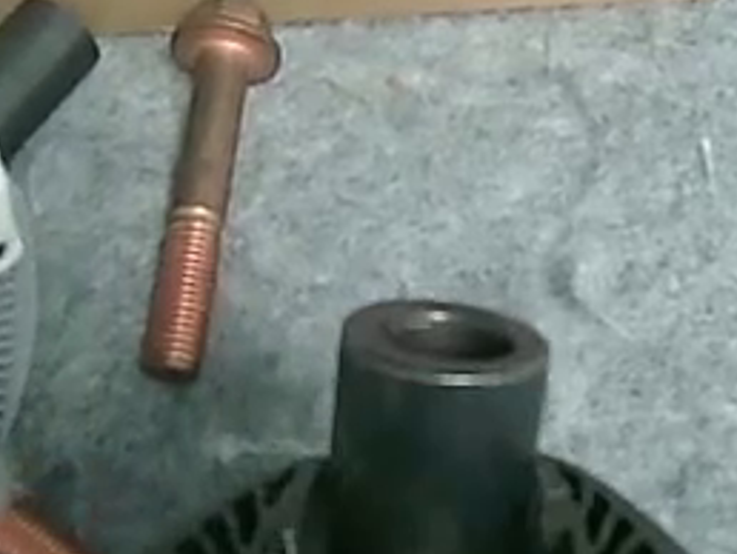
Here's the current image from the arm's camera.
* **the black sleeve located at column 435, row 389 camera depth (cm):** 10.4
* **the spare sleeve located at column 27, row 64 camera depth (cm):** 24.9
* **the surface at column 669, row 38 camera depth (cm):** 24.8
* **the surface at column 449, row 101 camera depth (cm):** 24.7
